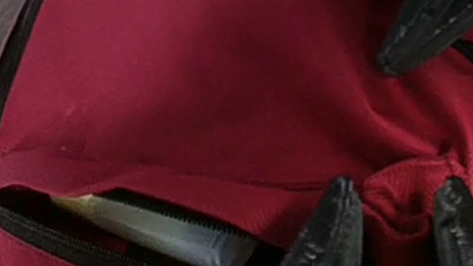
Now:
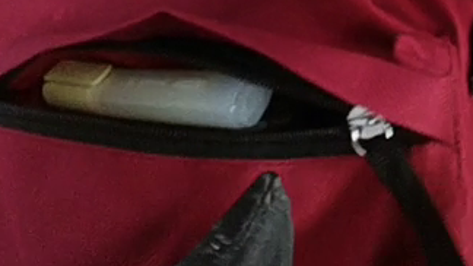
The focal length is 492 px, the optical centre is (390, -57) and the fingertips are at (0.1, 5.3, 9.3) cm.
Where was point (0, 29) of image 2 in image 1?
[16, 121]
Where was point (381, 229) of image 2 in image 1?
out of view
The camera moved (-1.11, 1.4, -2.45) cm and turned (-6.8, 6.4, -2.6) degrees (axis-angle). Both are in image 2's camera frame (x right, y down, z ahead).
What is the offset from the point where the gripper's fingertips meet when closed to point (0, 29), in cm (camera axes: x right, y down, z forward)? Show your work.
Same point in image 1: (16, 121)
Lens distortion: too large to triangulate
Depth by eye ≈ 20.7 cm
Right of the camera ≈ -21.2 cm
Down from the camera ≈ 4.7 cm
Offset = (right, down, depth) − fingertips = (-21.2, 4.7, 20.7) − (0.1, 5.3, 9.3) = (-21.3, -0.6, 11.4) cm
Between the fingers? no
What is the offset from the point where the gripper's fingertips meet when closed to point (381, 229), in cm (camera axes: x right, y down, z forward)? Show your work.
Same point in image 1: out of view, so can't triangulate
Depth by eye ≈ 12.7 cm
Right of the camera ≈ -0.3 cm
Down from the camera ≈ 8.3 cm
Offset = (right, down, depth) − fingertips = (-0.3, 8.3, 12.7) − (0.1, 5.3, 9.3) = (-0.4, 3.0, 3.4) cm
Between the fingers? no
